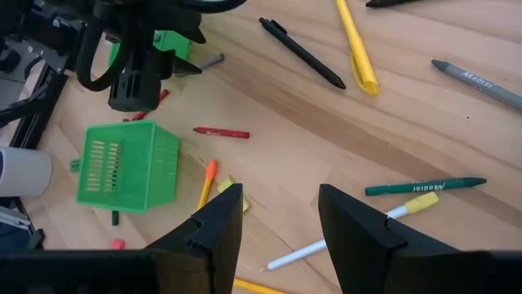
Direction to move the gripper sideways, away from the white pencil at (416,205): left.
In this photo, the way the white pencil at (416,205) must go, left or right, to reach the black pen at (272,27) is left.
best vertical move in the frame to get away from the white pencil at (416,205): up
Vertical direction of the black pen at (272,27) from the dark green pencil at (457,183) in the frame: up
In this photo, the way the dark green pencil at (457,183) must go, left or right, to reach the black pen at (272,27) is left.
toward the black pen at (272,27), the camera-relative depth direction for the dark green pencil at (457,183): farther
